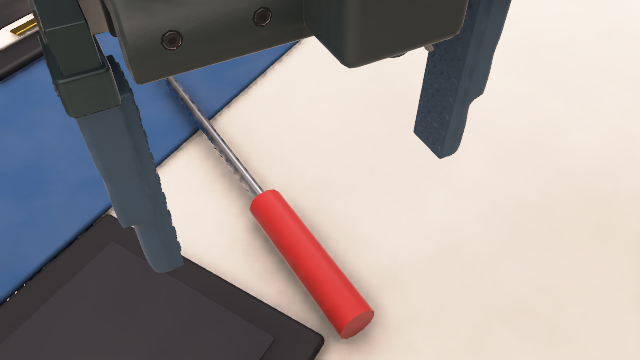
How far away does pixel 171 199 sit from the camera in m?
0.280

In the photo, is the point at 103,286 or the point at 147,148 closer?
the point at 147,148

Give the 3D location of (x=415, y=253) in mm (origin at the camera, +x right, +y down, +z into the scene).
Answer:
(47, 36, 258)

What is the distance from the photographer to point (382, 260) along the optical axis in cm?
25.5

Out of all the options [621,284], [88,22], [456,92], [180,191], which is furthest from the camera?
[180,191]

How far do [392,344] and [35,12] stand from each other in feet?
0.591

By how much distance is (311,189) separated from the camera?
286mm

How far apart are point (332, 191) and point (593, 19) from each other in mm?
277

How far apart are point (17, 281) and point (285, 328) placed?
126 millimetres

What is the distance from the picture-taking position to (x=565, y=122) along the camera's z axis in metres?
0.327

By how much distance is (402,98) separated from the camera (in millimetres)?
341

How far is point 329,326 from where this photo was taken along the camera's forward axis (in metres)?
0.231

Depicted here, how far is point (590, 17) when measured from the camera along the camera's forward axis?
0.414m

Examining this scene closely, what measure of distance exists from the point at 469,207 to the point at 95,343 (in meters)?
0.190

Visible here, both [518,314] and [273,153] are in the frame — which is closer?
[518,314]

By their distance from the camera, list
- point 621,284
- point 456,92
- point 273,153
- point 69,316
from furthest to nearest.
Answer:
1. point 273,153
2. point 621,284
3. point 69,316
4. point 456,92

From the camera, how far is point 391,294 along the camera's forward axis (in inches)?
9.55

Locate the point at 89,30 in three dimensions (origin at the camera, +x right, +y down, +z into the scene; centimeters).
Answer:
(-5.0, -3.2, 11.4)

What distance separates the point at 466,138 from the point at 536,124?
0.048m

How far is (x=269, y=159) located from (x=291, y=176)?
1.9cm

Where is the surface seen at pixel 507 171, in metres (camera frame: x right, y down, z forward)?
(0.106, -0.005, 0.298)

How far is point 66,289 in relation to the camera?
233mm

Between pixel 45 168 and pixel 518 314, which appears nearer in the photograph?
pixel 518 314
